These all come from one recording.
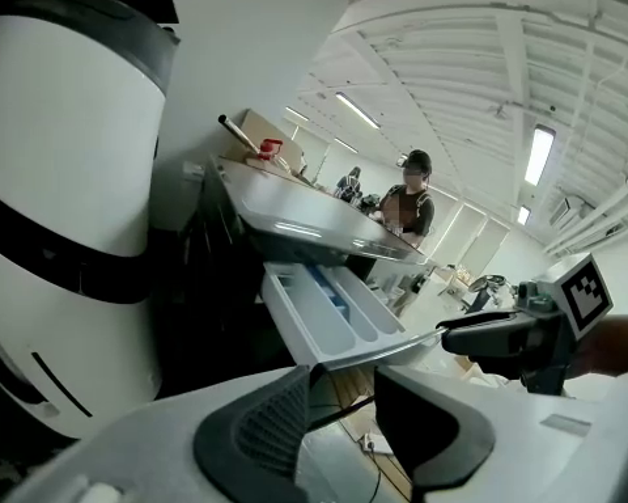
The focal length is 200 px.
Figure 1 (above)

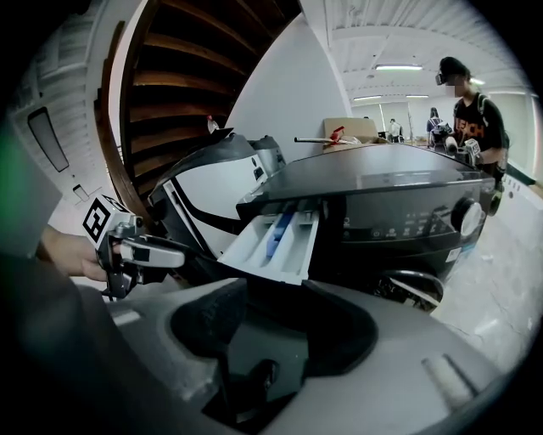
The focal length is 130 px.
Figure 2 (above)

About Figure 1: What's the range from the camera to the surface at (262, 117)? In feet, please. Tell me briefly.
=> Its depth is about 4.5 feet.
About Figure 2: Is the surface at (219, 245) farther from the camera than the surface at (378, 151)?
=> Yes
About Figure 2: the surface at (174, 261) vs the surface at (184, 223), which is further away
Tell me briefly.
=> It would be the surface at (184, 223).
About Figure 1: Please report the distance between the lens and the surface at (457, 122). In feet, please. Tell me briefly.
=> Depth: 7.6 feet.
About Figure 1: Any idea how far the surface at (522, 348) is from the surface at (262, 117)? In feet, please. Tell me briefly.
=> About 5.8 feet apart.
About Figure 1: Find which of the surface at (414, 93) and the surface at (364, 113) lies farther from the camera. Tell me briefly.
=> The surface at (364, 113) is the farther one.
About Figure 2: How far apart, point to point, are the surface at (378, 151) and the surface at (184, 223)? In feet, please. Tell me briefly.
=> Somewhere around 3.0 feet.
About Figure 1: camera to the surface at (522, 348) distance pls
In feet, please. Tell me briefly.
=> Maybe 0.4 feet.
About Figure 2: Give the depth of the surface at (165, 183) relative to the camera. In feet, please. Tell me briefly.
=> That's 1.7 feet.
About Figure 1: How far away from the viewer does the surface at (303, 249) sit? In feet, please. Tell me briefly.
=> Estimated at 0.8 feet.
